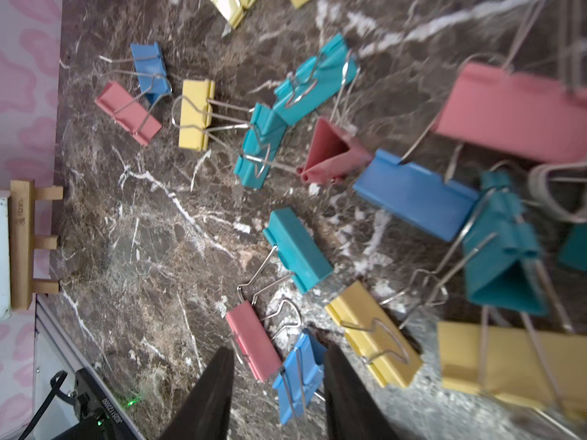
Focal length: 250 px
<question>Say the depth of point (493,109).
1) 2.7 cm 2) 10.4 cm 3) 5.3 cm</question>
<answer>2</answer>
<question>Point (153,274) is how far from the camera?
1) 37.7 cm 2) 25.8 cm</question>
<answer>2</answer>
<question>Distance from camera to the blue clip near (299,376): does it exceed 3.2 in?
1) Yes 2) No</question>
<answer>1</answer>
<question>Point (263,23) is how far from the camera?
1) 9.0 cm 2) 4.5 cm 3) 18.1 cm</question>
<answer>3</answer>
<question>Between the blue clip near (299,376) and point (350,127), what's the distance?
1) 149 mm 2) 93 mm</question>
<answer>1</answer>
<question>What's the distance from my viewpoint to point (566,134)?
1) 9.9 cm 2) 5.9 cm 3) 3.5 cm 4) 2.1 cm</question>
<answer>1</answer>
